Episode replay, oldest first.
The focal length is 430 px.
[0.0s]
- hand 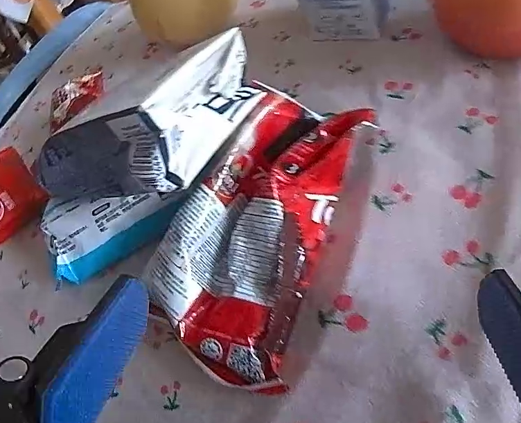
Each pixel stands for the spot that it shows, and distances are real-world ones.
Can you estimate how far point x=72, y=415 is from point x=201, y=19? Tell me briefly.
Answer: ~24.3 centimeters
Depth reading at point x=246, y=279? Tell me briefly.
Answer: Approximately 14.3 centimeters.
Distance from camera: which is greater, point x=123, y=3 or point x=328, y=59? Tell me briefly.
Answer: Point x=123, y=3.
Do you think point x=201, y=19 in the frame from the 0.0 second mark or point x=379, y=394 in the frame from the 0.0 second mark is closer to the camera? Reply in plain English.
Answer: Point x=379, y=394 in the frame from the 0.0 second mark, by the look of it.
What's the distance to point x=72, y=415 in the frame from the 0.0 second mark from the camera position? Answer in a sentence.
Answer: I'd say 7.4 centimeters.
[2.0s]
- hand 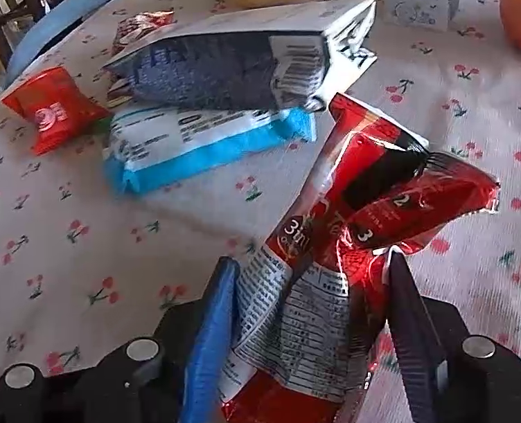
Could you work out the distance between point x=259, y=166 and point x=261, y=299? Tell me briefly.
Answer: 9.3 centimeters
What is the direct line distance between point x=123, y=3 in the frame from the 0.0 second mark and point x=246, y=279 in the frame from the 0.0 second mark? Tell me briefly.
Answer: Looks like 38.5 centimeters.
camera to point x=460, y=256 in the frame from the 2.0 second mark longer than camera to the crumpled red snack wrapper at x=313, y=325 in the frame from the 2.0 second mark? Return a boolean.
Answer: true
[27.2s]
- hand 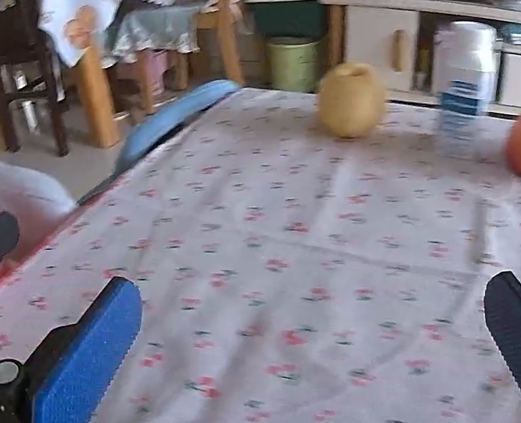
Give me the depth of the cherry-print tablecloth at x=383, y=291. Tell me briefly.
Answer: About 27.5 centimeters.
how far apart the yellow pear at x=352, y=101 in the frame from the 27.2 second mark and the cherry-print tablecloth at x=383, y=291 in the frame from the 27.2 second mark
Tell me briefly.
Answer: roughly 21.8 centimeters
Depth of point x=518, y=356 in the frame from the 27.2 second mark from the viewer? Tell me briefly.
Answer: Depth: 8.0 centimeters.
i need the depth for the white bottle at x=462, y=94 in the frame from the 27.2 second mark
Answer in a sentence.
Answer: Its depth is about 35.6 centimeters.
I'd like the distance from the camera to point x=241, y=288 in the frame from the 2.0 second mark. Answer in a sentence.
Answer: It's about 11.1 centimeters away.
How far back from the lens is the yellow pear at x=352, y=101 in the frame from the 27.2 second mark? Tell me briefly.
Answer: 41.6 centimeters, roughly.
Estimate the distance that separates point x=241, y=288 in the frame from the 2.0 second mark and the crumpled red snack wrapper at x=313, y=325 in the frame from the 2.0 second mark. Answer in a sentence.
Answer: I get 2.1 centimeters.
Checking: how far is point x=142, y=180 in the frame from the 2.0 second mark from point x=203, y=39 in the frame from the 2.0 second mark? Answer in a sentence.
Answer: It comes to 6.9 centimeters.
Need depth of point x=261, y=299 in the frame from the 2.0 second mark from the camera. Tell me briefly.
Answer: Depth: 10.8 centimeters.
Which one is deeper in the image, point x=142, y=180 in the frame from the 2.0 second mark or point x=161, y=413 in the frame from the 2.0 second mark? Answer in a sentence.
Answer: I'd go with point x=142, y=180 in the frame from the 2.0 second mark.
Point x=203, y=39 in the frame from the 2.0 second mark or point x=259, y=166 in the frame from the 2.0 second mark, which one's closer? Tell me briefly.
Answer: Closer: point x=203, y=39 in the frame from the 2.0 second mark
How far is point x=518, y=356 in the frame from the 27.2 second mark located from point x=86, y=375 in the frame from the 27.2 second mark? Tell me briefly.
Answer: Best guess: 9.5 centimeters.
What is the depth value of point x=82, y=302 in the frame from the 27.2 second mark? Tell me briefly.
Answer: Looks like 29.0 centimeters.
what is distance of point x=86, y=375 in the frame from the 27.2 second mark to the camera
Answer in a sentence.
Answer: I'd say 8.2 centimeters.
